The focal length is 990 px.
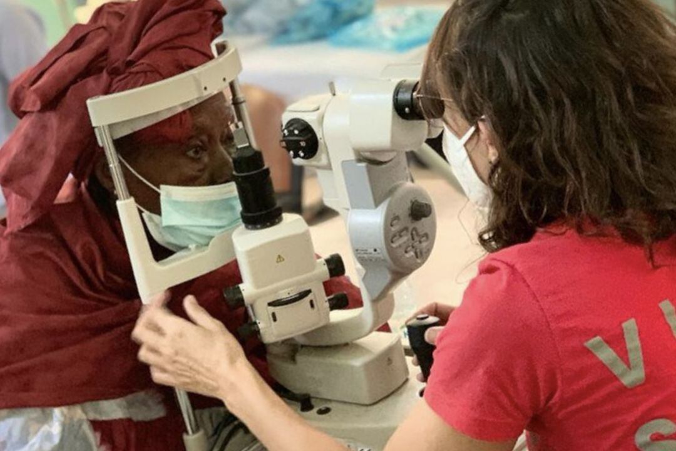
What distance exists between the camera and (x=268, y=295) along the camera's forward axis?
114 centimetres

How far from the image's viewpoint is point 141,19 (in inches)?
47.8

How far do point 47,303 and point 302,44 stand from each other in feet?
7.90

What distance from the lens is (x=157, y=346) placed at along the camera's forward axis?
1.18 m

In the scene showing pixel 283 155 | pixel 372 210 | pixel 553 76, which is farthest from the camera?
pixel 283 155

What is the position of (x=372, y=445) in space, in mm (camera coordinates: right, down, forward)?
(41, 261, 1184)

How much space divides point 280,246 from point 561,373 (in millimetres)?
361

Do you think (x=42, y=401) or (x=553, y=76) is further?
(x=42, y=401)

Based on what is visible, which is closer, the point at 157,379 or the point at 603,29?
the point at 603,29

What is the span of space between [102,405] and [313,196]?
2.54 metres

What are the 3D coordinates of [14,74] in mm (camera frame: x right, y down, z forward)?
(-949, -443, 2908)

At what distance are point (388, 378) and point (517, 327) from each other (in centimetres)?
37

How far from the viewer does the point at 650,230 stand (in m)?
0.97

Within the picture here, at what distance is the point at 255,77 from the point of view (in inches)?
131

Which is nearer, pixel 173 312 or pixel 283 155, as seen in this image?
pixel 173 312

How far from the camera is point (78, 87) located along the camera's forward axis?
46.4 inches

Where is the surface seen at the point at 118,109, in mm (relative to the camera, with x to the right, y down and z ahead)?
(-248, -131, 1122)

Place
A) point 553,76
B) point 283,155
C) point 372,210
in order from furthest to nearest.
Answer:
point 283,155 > point 372,210 > point 553,76

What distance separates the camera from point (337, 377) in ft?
4.06

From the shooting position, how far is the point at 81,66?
1.18m

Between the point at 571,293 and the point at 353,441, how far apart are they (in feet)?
1.27

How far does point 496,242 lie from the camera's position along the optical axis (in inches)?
40.9

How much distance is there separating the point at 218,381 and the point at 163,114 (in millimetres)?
324
